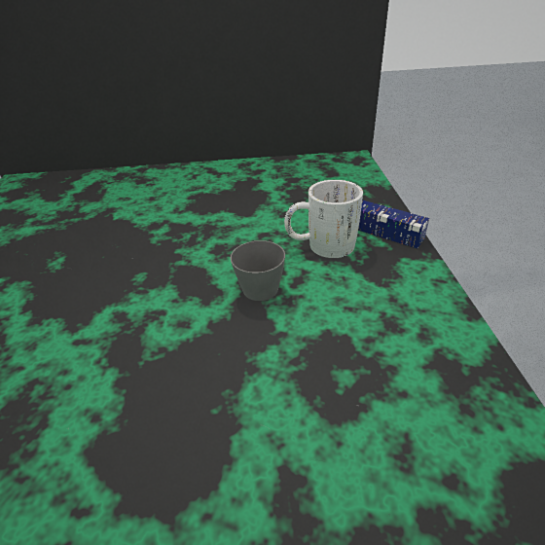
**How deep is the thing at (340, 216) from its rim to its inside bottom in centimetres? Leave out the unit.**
9.4

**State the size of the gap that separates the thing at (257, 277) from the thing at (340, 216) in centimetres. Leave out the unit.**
6.3

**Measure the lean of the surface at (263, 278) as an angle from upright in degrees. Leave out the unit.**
10

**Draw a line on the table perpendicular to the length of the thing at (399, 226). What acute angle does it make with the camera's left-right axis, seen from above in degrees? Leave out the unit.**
52

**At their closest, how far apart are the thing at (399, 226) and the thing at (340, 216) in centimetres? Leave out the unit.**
2.4

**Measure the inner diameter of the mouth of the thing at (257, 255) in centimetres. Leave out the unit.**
7.4

